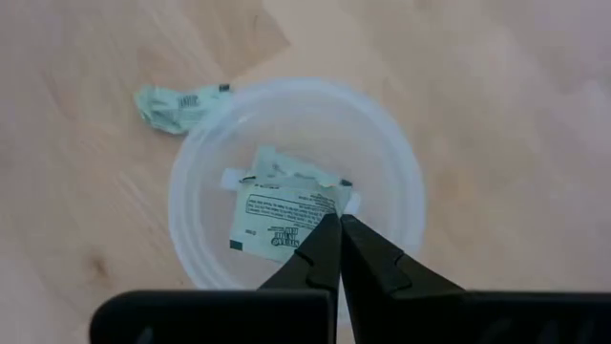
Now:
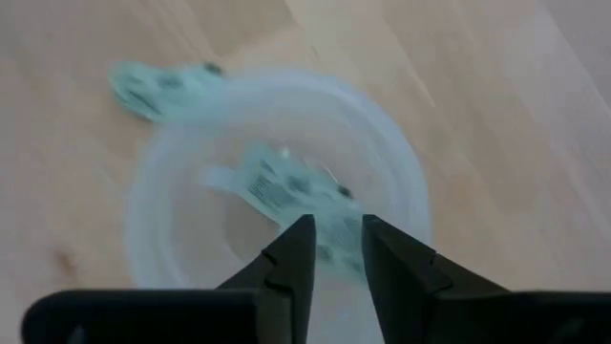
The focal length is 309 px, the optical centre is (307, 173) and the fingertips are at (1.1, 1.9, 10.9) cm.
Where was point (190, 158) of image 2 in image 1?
[208, 164]
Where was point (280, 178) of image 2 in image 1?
[289, 176]
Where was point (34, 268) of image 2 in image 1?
[70, 272]
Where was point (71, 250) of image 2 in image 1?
[102, 255]
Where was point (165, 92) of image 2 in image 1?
[183, 109]
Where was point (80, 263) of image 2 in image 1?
[111, 265]
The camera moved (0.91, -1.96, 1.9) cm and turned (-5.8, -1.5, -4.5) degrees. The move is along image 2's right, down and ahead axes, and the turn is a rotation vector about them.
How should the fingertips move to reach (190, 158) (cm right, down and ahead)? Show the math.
In image 1: (208, 164)
Lens distortion: small
Without the rotation = (208, 164) rotated by (5.8, 1.5, 4.5) degrees = (218, 125)
Disparity in y = 125 - 158 = -33 px
Pixels from centre = 125 - 173 = -48 px
Depth = (focal length * move down - pixels from centre * move ahead) / disparity = (309 * (-1.96) - (-48) * 1.9) / (-33) = (-605.64 - (-91.2)) / (-33) = -514.44 / (-33) = 15.6 cm
Right of the camera = (x - centre x) * depth / focal length = (190 - 307) * 15.6 / 309 = -5.9 cm
Down from the camera = (y - centre y) * depth / focal length = (158 - 173) * 15.6 / 309 = -0.8 cm
Offset = (right, down, depth) - fingertips = (-5.9, -0.8, 15.6) - (1.1, 1.9, 10.9) = (-7.0, -2.7, 4.7) cm
Between the fingers? no
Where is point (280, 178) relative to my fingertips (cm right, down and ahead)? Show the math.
In image 1: (289, 176)
Lens distortion: small
Without the rotation = (289, 176) rotated by (5.8, 1.5, 4.5) degrees = (298, 144)
Disparity in y = 144 - 178 = -34 px
Pixels from centre = 144 - 173 = -29 px
Depth = (focal length * move down - pixels from centre * move ahead) / disparity = (309 * (-1.96) - (-29) * 1.9) / (-34) = (-605.64 - (-55.1)) / (-34) = -550.54 / (-34) = 16.2 cm
Right of the camera = (x - centre x) * depth / focal length = (280 - 307) * 16.2 / 309 = -1.4 cm
Down from the camera = (y - centre y) * depth / focal length = (178 - 173) * 16.2 / 309 = 0.3 cm
Offset = (right, down, depth) - fingertips = (-1.4, 0.3, 16.2) - (1.1, 1.9, 10.9) = (-2.5, -1.6, 5.3) cm
Between the fingers? no
